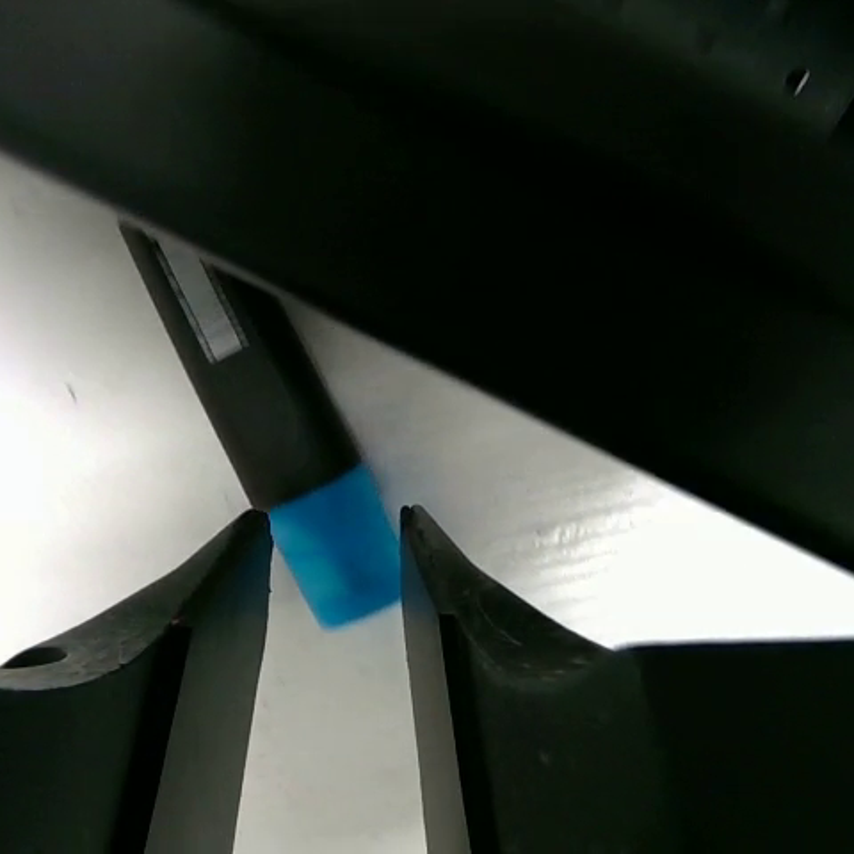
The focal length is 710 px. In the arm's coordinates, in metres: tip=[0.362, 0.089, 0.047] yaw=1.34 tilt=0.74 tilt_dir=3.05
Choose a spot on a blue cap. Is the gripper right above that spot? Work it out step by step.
Blue cap: pixel (333, 534)
Spot straight below the gripper: (342, 509)
Error right in the image ≈ -0.003 m
Error up in the image ≈ -0.006 m
Image right, in the arm's axes = (cos(yaw), sin(yaw)) = (cos(1.34), sin(1.34)) = (0.229, 0.973)
Image up, in the arm's axes = (-sin(yaw), cos(yaw)) = (-0.973, 0.229)
Move = error right * image right + error up * image up = -0.003 * (0.229, 0.973) + (-0.006) * (-0.973, 0.229) = (0.005, -0.004) m
Target = tip + move = (0.362, 0.089) + (0.005, -0.004) = (0.367, 0.085) m
Length of the move = sqrt(0.005^2 + (-0.004)^2) = 0.006 m
Lined up (within 0.02 m)? 0.006 < 0.02, so yes
